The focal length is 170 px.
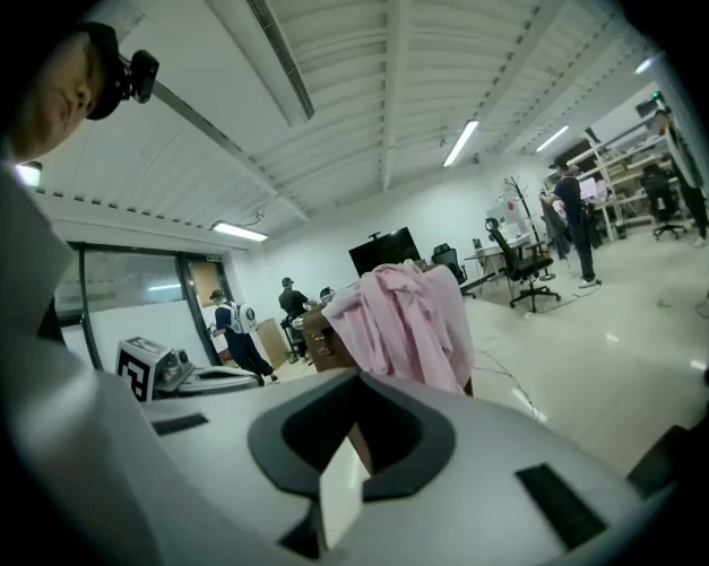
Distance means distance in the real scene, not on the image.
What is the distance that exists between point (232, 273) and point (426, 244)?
4161 millimetres

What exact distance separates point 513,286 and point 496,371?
193.9 cm

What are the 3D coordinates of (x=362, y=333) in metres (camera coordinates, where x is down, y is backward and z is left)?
(0.094, -0.307, -0.014)

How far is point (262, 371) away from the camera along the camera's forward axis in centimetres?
244.4

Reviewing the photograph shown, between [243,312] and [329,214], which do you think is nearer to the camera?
[243,312]

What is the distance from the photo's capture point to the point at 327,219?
11.898 feet

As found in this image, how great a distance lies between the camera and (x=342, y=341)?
1.224ft

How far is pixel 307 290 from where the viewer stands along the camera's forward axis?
3731 millimetres

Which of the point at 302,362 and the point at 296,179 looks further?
the point at 302,362

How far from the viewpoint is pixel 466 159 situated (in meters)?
3.168

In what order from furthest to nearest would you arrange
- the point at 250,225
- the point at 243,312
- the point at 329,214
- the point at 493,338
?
the point at 329,214
the point at 250,225
the point at 243,312
the point at 493,338

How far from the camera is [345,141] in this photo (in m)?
1.941

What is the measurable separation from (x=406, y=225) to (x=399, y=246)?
0.728 metres

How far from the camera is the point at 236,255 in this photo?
3243 mm

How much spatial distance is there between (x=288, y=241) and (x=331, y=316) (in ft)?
12.502

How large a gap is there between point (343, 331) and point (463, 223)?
413.0 centimetres

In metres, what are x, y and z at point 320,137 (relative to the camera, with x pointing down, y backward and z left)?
(-1.829, -1.723, 0.427)

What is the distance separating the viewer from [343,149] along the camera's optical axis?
2092mm

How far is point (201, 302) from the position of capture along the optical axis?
2.403 m

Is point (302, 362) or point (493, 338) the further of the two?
point (302, 362)

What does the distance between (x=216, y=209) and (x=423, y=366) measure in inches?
126.79

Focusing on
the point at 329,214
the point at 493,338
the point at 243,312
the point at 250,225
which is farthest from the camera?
the point at 329,214

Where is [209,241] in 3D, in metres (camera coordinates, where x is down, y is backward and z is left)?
(-0.757, -2.513, 2.643)
